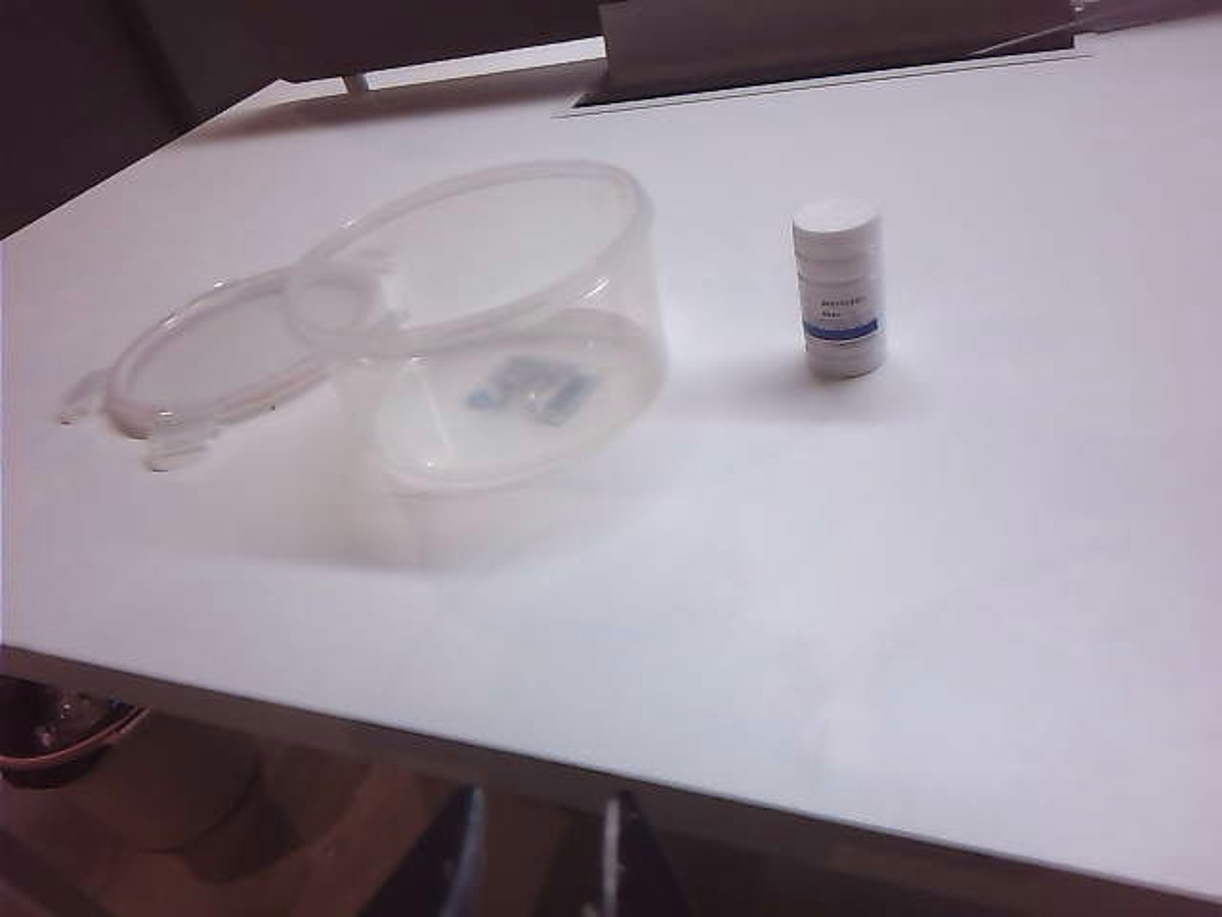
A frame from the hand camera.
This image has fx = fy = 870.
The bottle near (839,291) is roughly 3.1 cm across.
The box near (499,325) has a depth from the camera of 30.3 cm.
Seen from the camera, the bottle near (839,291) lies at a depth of 32.6 cm.
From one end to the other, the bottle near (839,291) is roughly 6.8 cm.
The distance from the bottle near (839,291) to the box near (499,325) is 12.7 cm.
